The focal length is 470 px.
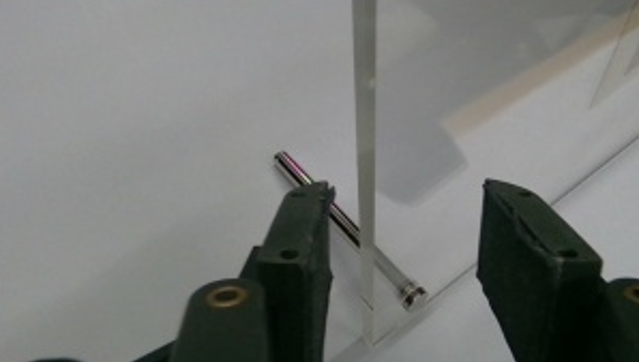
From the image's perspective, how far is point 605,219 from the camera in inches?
6.20

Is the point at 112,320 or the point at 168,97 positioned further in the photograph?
the point at 168,97

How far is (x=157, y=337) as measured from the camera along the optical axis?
0.13 metres

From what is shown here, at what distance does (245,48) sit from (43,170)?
0.279 feet

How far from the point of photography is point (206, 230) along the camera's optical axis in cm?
15.0

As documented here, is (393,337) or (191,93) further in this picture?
(191,93)

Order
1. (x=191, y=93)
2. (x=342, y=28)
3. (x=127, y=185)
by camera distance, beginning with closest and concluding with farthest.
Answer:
1. (x=127, y=185)
2. (x=191, y=93)
3. (x=342, y=28)

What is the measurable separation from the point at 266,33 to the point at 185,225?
92 mm

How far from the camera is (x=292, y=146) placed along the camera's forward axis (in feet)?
0.55

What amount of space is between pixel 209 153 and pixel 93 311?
0.200ft

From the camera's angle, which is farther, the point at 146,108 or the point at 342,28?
the point at 342,28

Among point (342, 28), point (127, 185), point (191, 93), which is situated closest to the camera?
point (127, 185)

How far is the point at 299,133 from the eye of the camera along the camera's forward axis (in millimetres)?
171

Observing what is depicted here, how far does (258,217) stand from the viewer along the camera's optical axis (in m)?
0.15

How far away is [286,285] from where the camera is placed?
73mm

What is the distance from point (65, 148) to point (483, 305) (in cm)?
14.6

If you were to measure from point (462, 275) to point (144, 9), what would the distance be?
16.6cm

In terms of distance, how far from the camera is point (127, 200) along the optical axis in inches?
6.09

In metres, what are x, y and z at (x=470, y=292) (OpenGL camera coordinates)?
(0.046, -0.034, -0.136)

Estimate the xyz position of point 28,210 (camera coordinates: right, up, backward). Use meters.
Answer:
(-0.090, -0.009, -0.152)

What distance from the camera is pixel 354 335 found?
0.13 meters

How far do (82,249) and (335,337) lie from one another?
0.264 feet

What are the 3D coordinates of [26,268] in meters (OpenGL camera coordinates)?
(-0.085, -0.026, -0.142)
